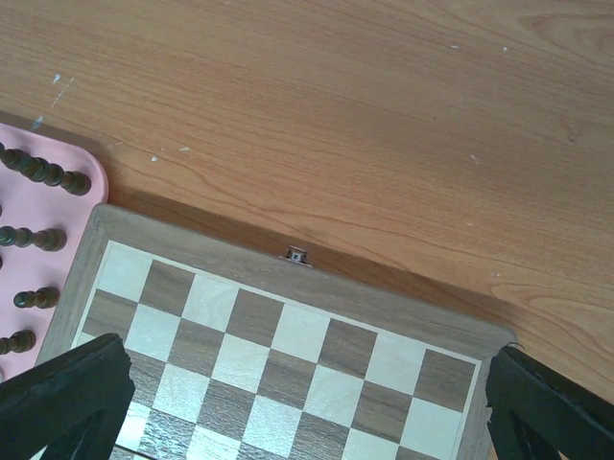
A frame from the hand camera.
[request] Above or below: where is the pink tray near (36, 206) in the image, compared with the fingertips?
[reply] Above
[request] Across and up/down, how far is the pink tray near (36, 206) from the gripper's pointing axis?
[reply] 8.2 in to the left and 1.3 in down
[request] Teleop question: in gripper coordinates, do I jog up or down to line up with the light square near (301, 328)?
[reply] Down
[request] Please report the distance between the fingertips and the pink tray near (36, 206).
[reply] ~11.0 in
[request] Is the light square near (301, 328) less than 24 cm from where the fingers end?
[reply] Yes
